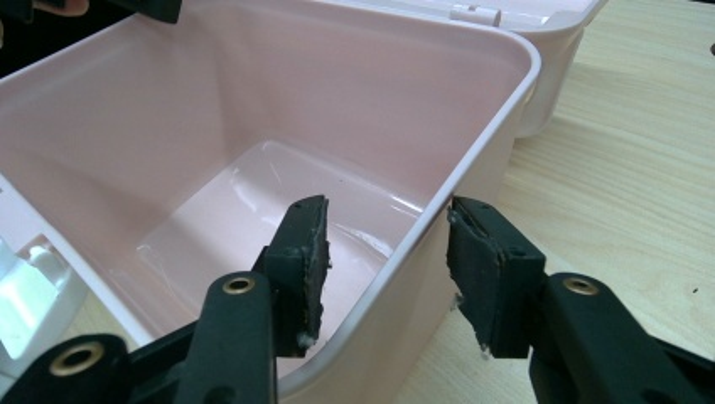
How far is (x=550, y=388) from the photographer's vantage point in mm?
66

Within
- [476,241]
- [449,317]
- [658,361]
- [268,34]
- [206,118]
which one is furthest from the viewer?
[206,118]

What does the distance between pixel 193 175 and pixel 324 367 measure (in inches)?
9.70

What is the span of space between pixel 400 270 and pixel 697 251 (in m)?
0.220

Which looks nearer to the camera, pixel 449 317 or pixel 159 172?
pixel 449 317

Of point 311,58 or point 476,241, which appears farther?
point 311,58

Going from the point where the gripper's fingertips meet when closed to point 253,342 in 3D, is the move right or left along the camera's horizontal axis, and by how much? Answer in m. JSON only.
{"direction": "left", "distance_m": 0.024}

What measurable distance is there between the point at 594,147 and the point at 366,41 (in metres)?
0.186

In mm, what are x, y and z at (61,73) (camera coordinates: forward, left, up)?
(201, 163, 71)

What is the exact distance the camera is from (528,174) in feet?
0.851

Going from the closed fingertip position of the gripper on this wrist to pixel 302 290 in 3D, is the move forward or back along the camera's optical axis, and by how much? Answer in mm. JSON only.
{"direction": "back", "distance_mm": 40}

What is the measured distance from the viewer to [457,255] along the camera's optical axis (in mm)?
92

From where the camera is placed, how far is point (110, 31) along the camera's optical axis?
20.4cm

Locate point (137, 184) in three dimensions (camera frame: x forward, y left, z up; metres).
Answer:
(0.250, 0.151, 0.012)

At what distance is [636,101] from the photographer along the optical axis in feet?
0.958

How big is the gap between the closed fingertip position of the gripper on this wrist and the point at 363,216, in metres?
0.139

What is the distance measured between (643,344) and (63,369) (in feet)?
0.278

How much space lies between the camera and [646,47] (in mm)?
336

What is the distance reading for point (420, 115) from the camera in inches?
8.52

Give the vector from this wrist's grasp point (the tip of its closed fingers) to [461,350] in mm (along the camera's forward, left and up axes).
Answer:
(77, -45, -71)

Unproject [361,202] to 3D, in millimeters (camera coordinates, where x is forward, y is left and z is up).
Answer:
(259, -3, -1)

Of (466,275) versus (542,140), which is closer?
(466,275)

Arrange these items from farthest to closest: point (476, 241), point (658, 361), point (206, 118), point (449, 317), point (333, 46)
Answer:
point (206, 118), point (333, 46), point (449, 317), point (476, 241), point (658, 361)

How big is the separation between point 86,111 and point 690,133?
40.4 cm

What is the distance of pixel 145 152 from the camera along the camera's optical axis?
0.812ft

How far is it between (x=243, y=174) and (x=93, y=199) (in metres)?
0.101

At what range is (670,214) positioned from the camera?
22.4 centimetres
